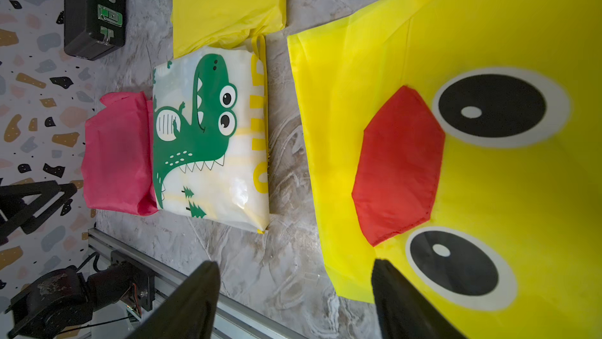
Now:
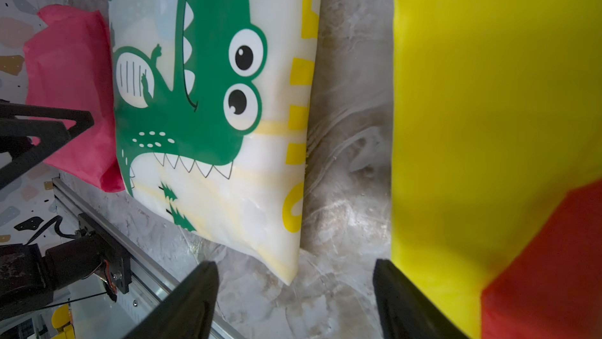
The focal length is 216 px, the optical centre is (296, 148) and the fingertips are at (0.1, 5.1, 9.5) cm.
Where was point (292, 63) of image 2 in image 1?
[249, 97]
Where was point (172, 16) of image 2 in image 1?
[191, 86]
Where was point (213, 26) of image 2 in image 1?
[212, 87]
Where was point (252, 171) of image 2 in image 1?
[235, 157]
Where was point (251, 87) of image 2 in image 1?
[231, 112]
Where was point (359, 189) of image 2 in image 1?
[298, 162]
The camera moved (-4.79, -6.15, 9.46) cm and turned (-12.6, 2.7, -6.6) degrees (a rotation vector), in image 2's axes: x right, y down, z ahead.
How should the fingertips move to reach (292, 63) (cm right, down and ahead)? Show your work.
Match in image 1: (249, 97)
Lens distortion: small
Corrected for the turn = (249, 97) rotated by (12.6, -2.7, 6.6) degrees = (243, 36)
Parallax in x = 243 - 292 = -49 px
Pixels from centre = 243 - 296 = -53 px
Depth = (focal length * move right - pixels from centre * move ahead) / parallax = (216 * (-4.79) - (-53) * 9.46) / (-49) = (-1034.64 - (-501.38)) / (-49) = -533.26 / (-49) = 10.9 cm
Right of the camera ≈ -0.2 cm
Down from the camera ≈ -4.0 cm
From the fingertips = (right, down, depth) - fingertips = (-0.2, -4.0, 10.9) - (0.1, 5.1, 9.5) = (-0.3, -9.1, 1.4) cm
Is that point where the fingertips would close? no
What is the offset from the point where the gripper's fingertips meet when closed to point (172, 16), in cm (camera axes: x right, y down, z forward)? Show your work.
Match in image 1: (191, 86)
Lens distortion: small
Corrected for the turn = (191, 86) rotated by (12.6, -2.7, 6.6) degrees = (178, 13)
Parallax in x = 178 - 172 = 6 px, too small to triangulate
Estimated depth ≈ 14.5 cm
Right of the camera ≈ -8.4 cm
Down from the camera ≈ -8.2 cm
From the fingertips = (right, down, depth) - fingertips = (-8.4, -8.2, 14.5) - (0.1, 5.1, 9.5) = (-8.5, -13.3, 5.0) cm
Is that point where the fingertips would close? no
